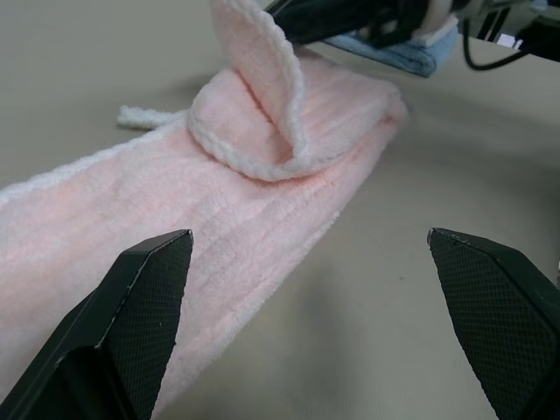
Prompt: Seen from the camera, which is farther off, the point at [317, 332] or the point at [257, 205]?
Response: The point at [257, 205].

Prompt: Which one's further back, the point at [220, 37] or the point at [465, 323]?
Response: The point at [220, 37].

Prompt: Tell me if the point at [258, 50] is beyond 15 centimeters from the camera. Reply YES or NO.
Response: YES.

